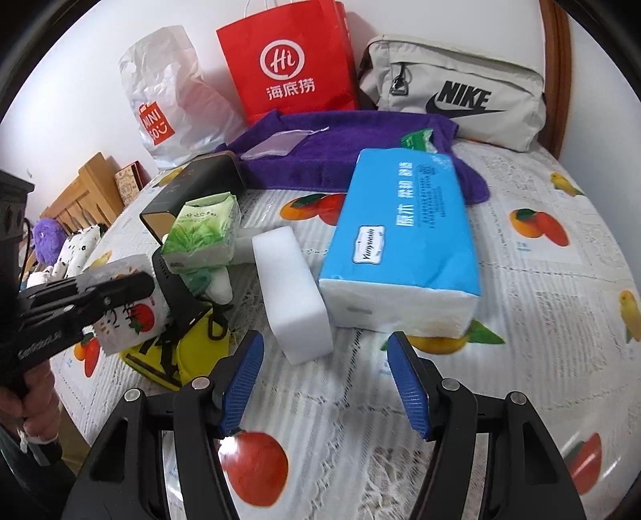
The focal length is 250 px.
Compare the depth of point [175, 243] and the white foam block @ [294, 296]. Which is farther?
It's point [175, 243].
Distance, the blue tissue pack @ [405, 236] to the white foam block @ [294, 296]? Roughly is fine.
Looks like 3 inches.
Which object lies further away from the lens, the yellow pouch @ [188, 352] or point [413, 369]?
The yellow pouch @ [188, 352] lies farther out.
So how far away from us is point [503, 129] in this picture? Roughly is fine.
I'd say 11 inches.
Guess how far the blue tissue pack @ [405, 236] is from the lens. Roughly is fine.
Depth: 5 inches.
Is the camera more than 33 inches away from point [121, 233]? (Y/N)
N
